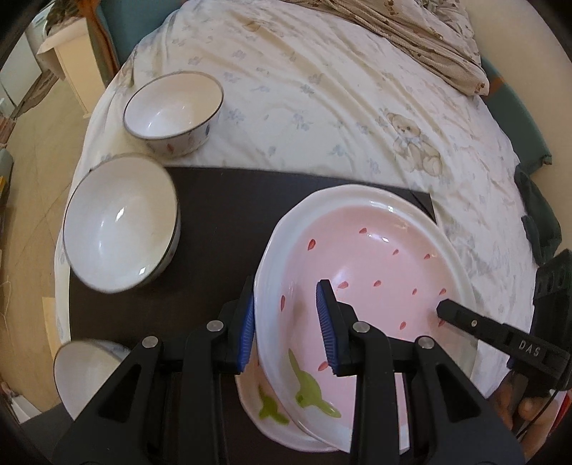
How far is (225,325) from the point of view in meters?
0.078

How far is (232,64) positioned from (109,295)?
0.371 metres

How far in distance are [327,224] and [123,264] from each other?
0.179 m

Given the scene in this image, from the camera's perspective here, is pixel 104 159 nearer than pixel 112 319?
No

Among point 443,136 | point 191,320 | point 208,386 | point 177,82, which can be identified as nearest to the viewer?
point 208,386

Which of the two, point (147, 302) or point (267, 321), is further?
point (147, 302)

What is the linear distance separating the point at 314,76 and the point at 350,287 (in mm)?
346

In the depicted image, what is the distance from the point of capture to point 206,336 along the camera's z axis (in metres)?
0.070

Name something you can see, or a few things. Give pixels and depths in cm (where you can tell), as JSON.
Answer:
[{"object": "pink strawberry-print plate", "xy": [375, 272], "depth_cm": 15.4}, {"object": "dark mat", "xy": [222, 215], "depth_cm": 21.3}, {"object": "cream teddy-bear bedsheet", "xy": [322, 100], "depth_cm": 30.2}, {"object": "beige blanket", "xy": [422, 39]}]

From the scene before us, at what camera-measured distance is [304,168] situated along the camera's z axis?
0.834 ft

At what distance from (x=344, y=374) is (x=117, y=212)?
217mm

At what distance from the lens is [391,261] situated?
0.159 m

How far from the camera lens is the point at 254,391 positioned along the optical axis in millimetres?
81

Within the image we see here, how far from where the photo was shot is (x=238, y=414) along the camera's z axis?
0.156 meters

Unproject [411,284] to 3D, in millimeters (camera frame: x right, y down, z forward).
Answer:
(103, 45, 159)

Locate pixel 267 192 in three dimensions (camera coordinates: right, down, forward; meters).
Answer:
(-0.022, -0.040, 0.233)

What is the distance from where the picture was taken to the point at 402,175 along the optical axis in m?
0.297

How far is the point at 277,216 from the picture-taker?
22.7 centimetres
